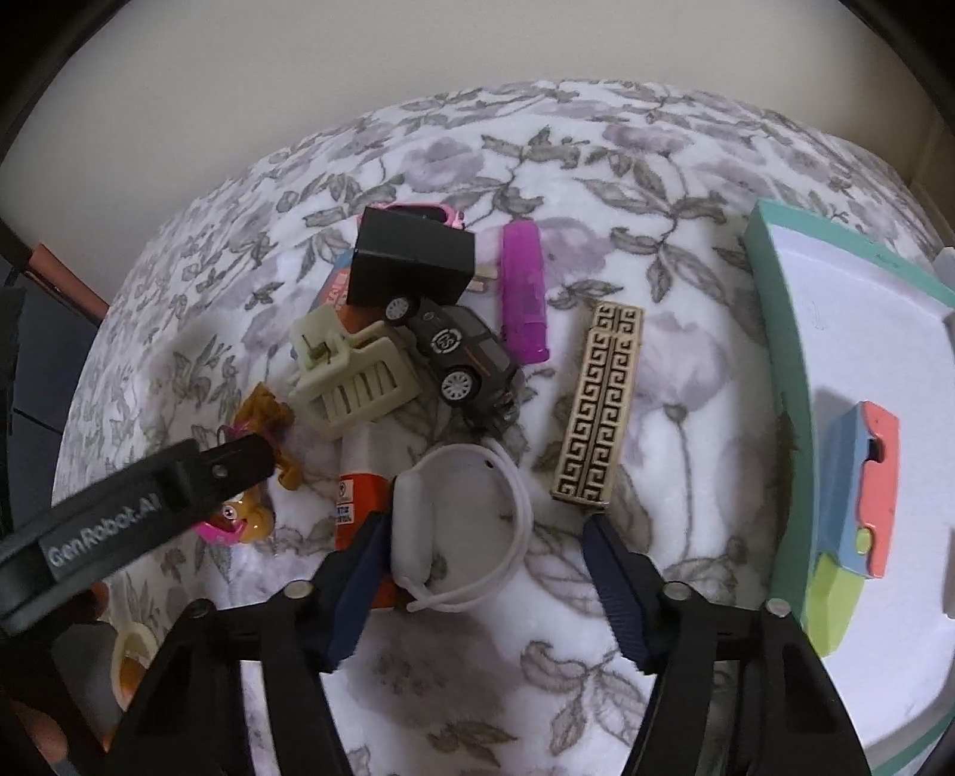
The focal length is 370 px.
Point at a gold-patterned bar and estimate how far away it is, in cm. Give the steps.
Position in the image: (588, 459)
Edges: (573, 398), (628, 411)
Span in pixels = √((628 − 573)² + (411 − 398)²) = 57 px
Real span ≈ 2.0 cm
Distance from the camera = focal length × real span / span in pixels = 370 × 2.0 / 57 = 13.0 cm
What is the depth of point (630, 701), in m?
0.097
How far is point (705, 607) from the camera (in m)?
0.064
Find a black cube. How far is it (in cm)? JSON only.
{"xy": [406, 254], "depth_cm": 13.0}
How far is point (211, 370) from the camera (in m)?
0.205
